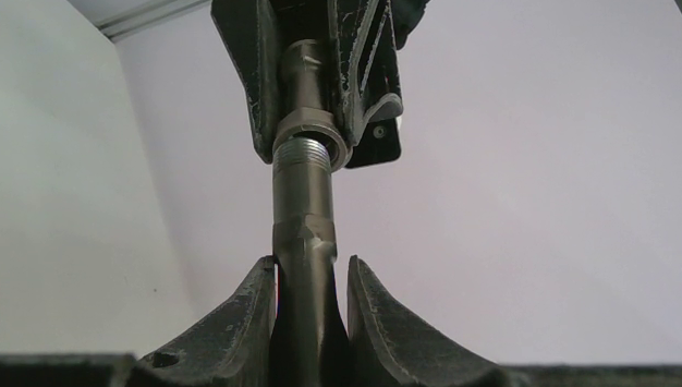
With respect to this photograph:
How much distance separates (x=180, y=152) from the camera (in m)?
0.831

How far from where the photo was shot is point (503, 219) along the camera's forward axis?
782 millimetres

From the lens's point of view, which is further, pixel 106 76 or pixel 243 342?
pixel 106 76

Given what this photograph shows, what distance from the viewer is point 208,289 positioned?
0.783 m

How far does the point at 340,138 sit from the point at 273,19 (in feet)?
0.250

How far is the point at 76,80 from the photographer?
643 mm

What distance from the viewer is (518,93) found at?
2.691 ft

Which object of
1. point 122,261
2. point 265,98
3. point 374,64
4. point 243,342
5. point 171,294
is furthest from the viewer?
point 171,294

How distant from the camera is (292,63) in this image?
0.179 metres

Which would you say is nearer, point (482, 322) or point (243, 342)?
point (243, 342)

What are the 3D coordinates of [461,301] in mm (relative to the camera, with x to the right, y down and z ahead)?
(193, 174, 761)

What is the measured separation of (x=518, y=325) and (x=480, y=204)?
0.201 metres

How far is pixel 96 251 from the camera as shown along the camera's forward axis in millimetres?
535

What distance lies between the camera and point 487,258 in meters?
0.771

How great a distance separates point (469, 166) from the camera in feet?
2.628

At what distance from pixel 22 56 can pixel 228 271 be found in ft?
1.407

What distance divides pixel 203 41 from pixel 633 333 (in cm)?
87.7

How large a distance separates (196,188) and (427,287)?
0.430m

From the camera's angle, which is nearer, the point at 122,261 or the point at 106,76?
the point at 122,261

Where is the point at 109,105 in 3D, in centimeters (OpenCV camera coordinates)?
(-36.5, -13.9, 72.6)

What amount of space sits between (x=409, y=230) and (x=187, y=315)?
1.264 feet

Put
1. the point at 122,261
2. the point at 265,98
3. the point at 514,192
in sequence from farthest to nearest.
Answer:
the point at 514,192 > the point at 122,261 > the point at 265,98

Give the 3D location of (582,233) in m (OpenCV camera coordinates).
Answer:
(0.389, 0.066, 0.772)
